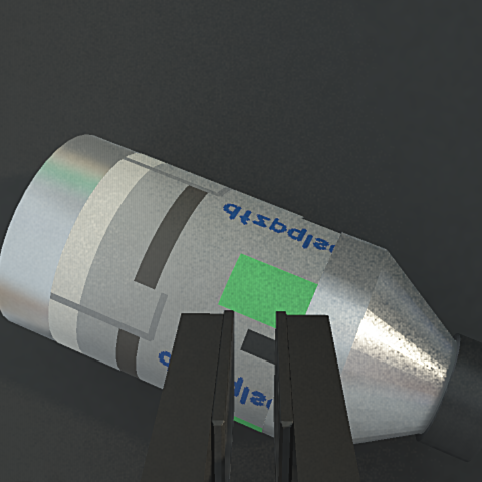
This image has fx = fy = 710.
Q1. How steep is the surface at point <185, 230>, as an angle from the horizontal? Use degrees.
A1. Approx. 27 deg.

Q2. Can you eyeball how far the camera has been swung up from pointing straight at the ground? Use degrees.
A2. Approx. 10 deg.

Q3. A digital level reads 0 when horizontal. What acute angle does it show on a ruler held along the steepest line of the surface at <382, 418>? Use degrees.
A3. Approx. 46 deg.

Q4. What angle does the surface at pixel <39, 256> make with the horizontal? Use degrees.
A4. Approx. 13 deg.

